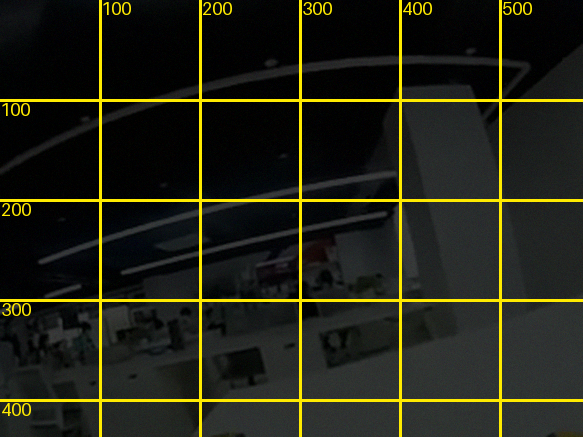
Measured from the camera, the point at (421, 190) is 2.73 m away.
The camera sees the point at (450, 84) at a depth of 2.82 m.
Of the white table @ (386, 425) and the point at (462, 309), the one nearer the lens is the white table @ (386, 425).
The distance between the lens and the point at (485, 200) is 2.55 m.
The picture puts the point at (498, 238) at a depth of 2.49 m.
